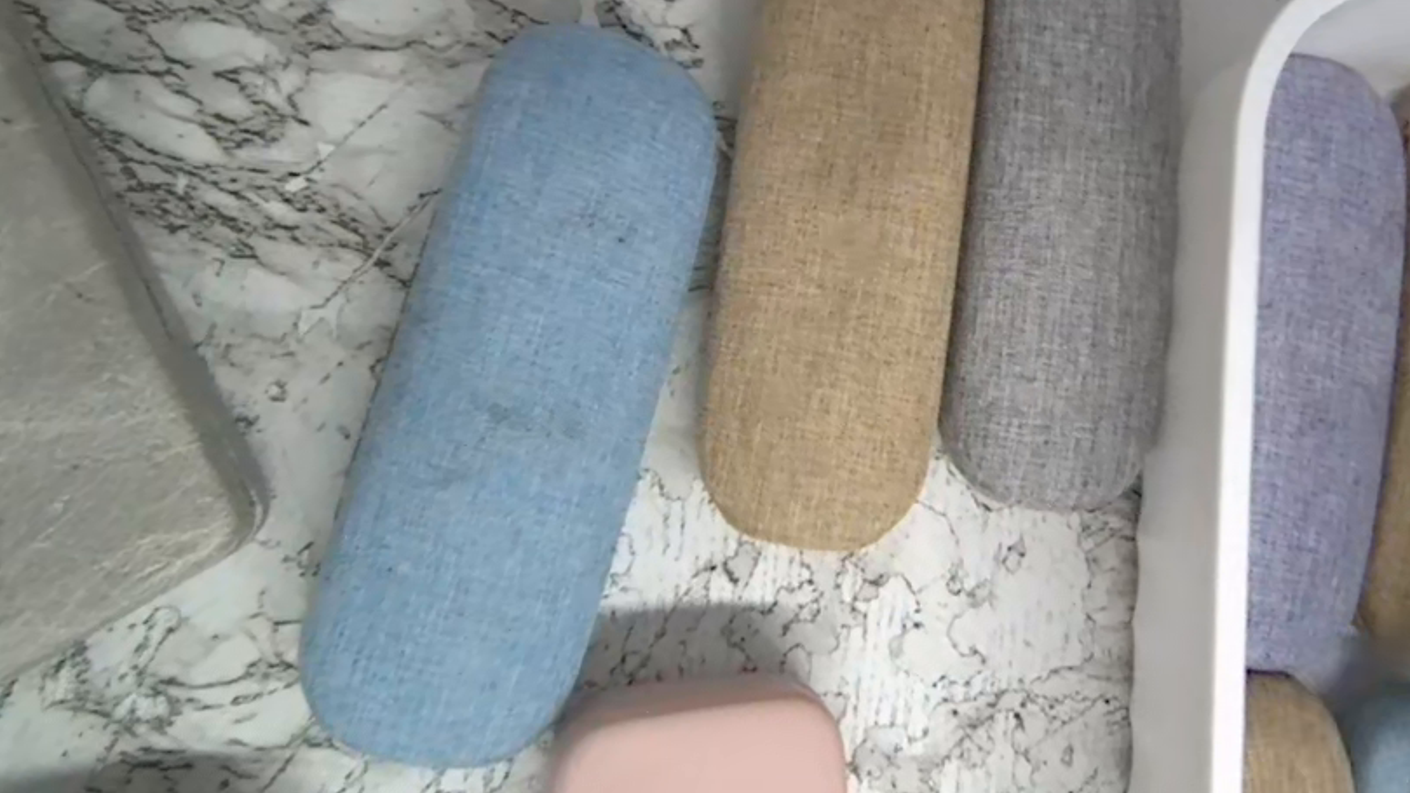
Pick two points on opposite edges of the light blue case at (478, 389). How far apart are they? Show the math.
Real size ≈ 5.8 cm
Edge pixels: (385, 362), (646, 438)
Size in the image = √((646 - 385)² + (438 - 362)²) = 272 px
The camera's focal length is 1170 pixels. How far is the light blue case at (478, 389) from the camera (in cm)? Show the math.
Depth = focal length × real size / size in the image = 1170 × 5.8 / 272 = 24.9 cm
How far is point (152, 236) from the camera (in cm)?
26.7
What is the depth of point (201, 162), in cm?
27.2
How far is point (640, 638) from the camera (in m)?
0.29
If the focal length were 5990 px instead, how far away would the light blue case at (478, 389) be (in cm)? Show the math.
Depth = focal length × real size / size in the image = 5990 × 5.8 / 272 = 127.7 cm
